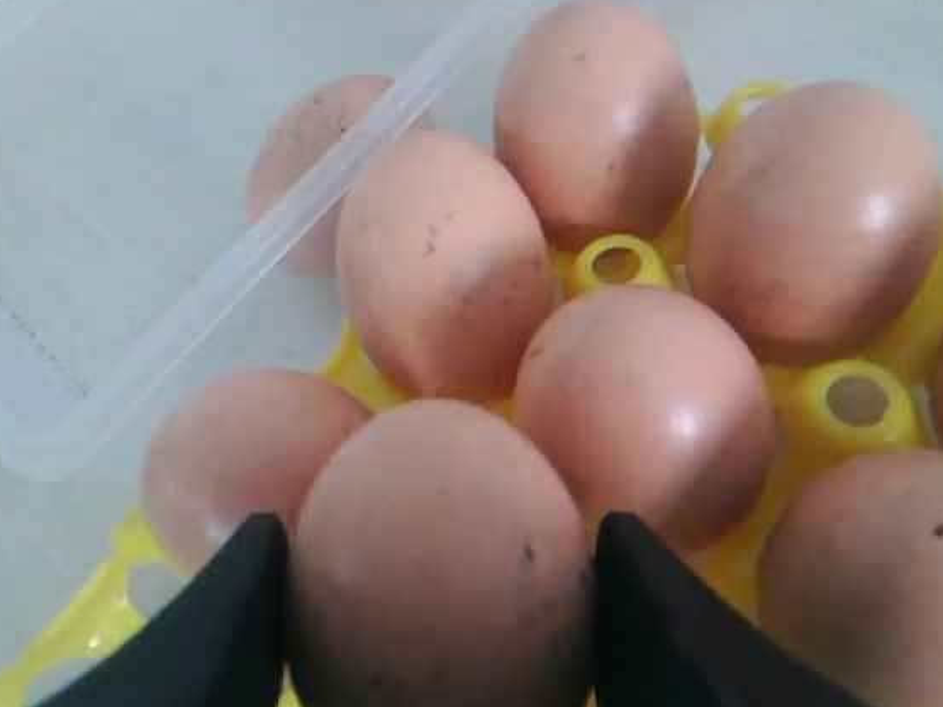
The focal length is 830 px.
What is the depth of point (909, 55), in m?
0.22
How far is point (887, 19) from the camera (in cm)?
22.6
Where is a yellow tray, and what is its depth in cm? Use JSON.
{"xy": [859, 404], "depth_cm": 13.9}
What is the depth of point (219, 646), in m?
0.09
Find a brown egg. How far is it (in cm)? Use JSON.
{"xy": [440, 590], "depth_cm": 9.4}
